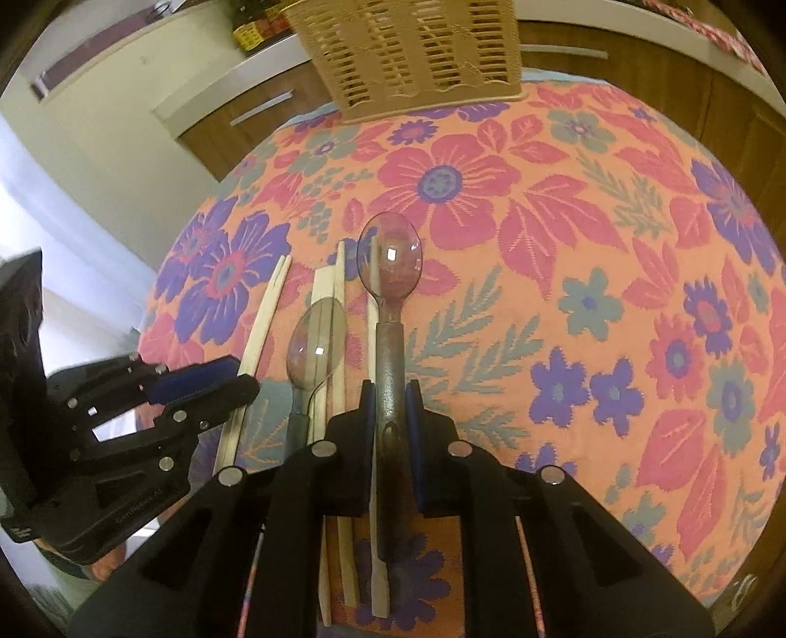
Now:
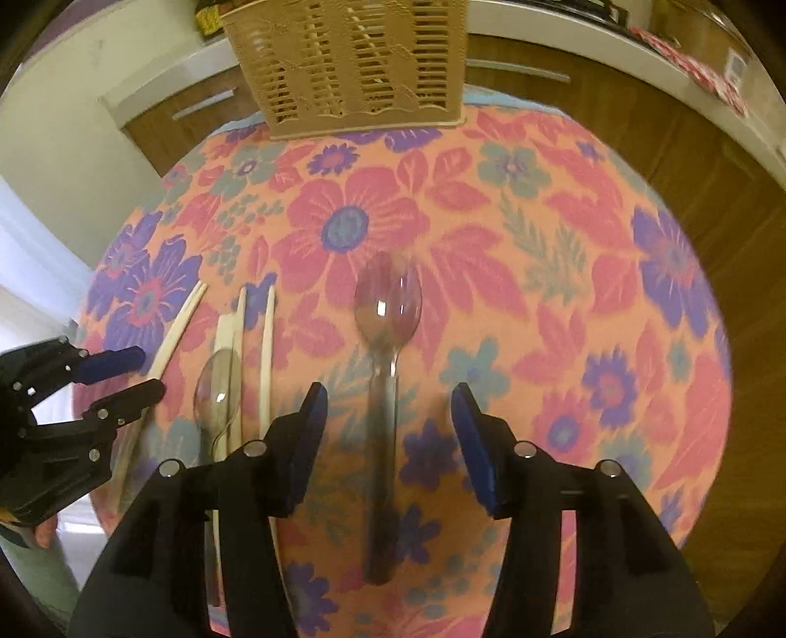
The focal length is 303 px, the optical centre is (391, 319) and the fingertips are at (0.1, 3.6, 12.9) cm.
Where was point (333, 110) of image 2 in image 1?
[404, 90]
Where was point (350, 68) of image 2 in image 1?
[417, 49]
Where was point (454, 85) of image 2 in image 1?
[513, 60]
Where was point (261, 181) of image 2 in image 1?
[342, 156]
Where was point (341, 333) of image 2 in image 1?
[453, 271]
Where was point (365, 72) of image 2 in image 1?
[431, 54]
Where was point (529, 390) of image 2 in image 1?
[641, 315]
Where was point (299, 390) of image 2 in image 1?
[414, 329]
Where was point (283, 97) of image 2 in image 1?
[354, 81]
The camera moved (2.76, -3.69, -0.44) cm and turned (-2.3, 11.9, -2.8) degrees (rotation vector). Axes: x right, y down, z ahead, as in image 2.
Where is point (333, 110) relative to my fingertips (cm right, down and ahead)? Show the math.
Match in image 1: (404, 90)
Lens distortion: too large to triangulate
Depth ≈ 20.9 cm
Right of the camera ≈ -5.0 cm
Down from the camera ≈ -17.8 cm
Offset = (right, down, depth) - fingertips = (-5.0, -17.8, 20.9) - (0.1, 3.6, 12.9) = (-5.1, -21.4, 8.0) cm
If I closed now, would that point be between the fingertips? no
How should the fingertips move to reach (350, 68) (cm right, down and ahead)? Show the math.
Match in image 1: (417, 49)
Lens distortion: too large to triangulate
Depth ≈ 17.0 cm
Right of the camera ≈ -3.1 cm
Down from the camera ≈ -19.2 cm
Offset = (right, down, depth) - fingertips = (-3.1, -19.2, 17.0) - (0.1, 3.6, 12.9) = (-3.2, -22.8, 4.1) cm
If I closed now, would that point be between the fingertips? no
